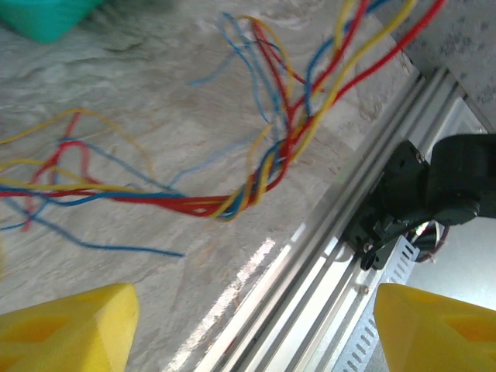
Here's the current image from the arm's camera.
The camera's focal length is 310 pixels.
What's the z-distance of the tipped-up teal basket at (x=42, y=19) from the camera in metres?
Close to 0.240 meters.
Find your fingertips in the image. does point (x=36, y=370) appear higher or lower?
In the image, point (x=36, y=370) appears lower than the fingertips.
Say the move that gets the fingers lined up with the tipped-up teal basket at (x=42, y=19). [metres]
I'd say 0.171 meters left and 0.088 meters up.
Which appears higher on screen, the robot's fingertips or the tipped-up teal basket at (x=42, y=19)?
The tipped-up teal basket at (x=42, y=19) is higher in the photo.
